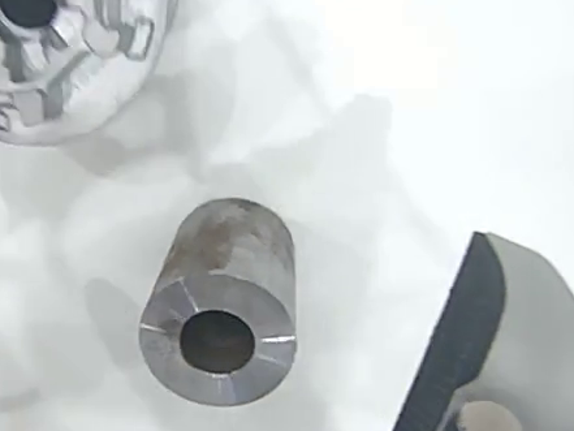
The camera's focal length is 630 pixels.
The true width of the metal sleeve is 35 mm.
